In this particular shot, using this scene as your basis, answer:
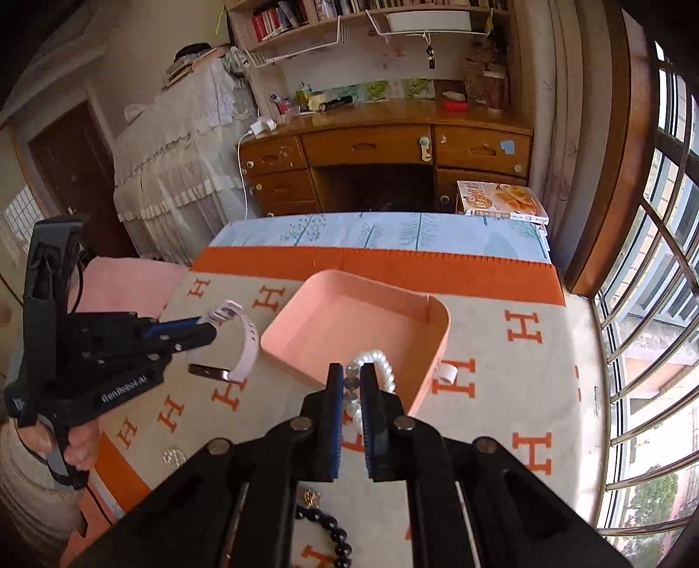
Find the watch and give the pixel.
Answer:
(245, 350)

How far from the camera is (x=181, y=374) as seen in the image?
32.6cm

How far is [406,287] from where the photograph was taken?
0.345m

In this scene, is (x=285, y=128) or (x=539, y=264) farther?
(x=285, y=128)

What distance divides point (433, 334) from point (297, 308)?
164 millimetres

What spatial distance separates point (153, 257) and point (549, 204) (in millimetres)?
2590

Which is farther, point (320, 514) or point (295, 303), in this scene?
point (295, 303)

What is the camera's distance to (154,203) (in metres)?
1.272

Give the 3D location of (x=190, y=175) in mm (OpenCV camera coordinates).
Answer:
(-808, -629, 1060)

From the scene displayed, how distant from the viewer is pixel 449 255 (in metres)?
0.365

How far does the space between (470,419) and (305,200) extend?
1113mm

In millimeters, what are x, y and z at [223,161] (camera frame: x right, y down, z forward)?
(-615, -673, 1058)

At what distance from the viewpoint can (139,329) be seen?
6.08 inches

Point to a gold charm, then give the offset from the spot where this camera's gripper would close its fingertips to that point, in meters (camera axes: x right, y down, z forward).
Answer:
[309, 497], offset (-0.039, 0.143, 0.065)

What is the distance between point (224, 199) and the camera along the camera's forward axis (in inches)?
44.90

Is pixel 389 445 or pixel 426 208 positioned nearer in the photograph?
pixel 389 445

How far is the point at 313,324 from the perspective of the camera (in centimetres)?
33.6

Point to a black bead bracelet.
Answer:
(332, 529)

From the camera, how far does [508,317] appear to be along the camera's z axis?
0.928 ft

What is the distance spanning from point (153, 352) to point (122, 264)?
1273 mm

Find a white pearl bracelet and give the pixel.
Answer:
(380, 363)
